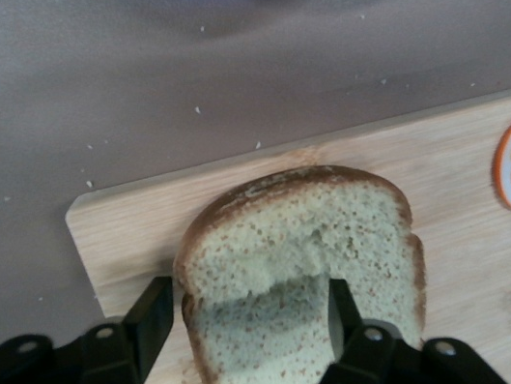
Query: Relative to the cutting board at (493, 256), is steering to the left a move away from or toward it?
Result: away from
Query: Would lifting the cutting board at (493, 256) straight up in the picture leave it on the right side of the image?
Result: yes
